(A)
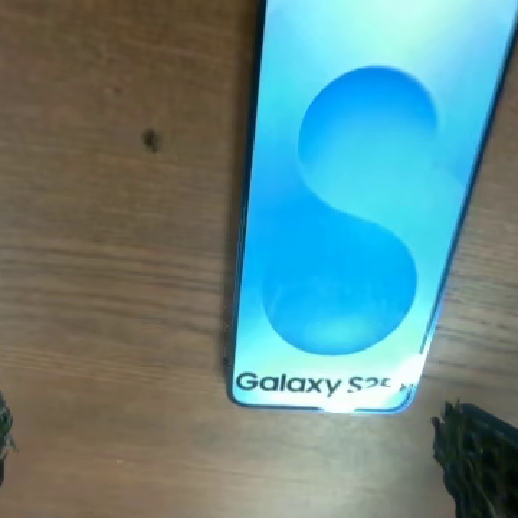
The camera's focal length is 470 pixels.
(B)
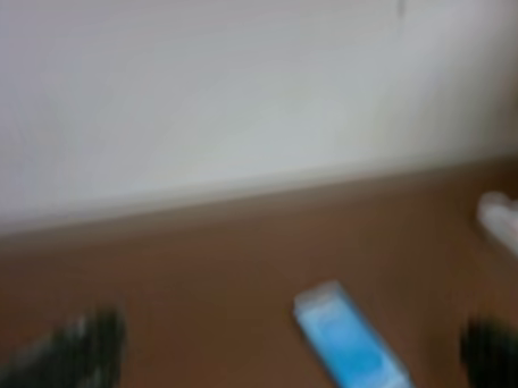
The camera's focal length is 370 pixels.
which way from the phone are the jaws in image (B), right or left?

left

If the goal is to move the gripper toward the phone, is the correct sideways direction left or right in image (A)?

right

